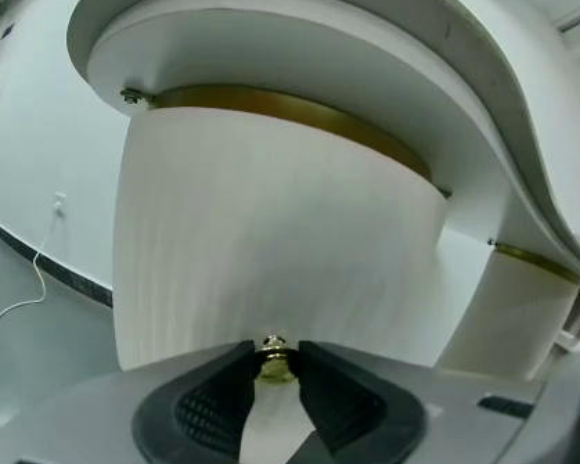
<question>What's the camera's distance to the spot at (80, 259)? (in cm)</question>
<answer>72.2 centimetres</answer>
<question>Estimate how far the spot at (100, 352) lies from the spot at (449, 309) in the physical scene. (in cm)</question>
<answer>136.5 centimetres</answer>
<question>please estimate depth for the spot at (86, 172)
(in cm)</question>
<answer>67.0 centimetres</answer>
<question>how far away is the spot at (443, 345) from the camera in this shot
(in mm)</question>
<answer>567 millimetres</answer>
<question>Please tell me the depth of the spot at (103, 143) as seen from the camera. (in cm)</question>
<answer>65.7 centimetres</answer>
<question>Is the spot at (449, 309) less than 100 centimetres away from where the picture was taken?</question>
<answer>yes</answer>
